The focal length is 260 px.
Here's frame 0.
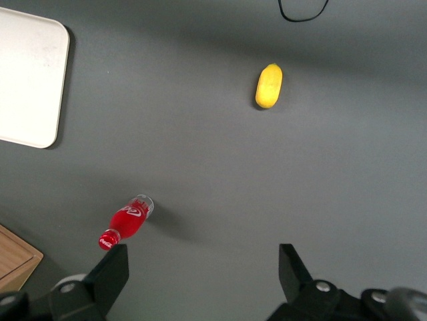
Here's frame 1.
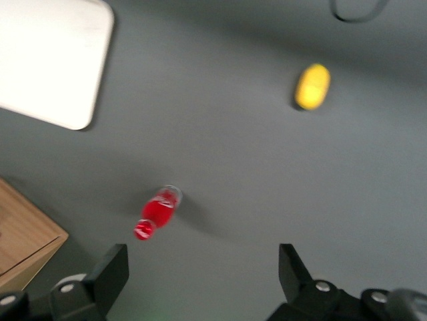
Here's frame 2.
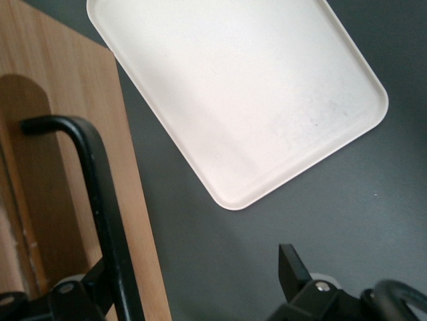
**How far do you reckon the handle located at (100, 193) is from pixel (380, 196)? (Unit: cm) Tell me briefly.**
They're about 36.8 cm apart.

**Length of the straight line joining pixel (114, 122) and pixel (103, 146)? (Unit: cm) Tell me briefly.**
Estimated: 9.2 cm.

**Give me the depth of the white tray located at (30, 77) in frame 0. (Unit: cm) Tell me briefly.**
54.6 cm from the camera.

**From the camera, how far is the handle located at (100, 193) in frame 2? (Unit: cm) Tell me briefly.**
Depth: 11.4 cm.

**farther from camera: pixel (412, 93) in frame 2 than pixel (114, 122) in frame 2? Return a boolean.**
true

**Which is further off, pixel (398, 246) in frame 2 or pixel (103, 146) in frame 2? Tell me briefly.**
Pixel (398, 246) in frame 2.

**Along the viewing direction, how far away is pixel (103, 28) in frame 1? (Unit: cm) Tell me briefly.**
About 52.5 cm.

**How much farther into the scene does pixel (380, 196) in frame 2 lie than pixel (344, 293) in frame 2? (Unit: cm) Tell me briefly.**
Roughly 25.2 cm.

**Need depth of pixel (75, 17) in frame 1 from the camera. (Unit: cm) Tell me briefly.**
Somewhere near 52.3 cm.

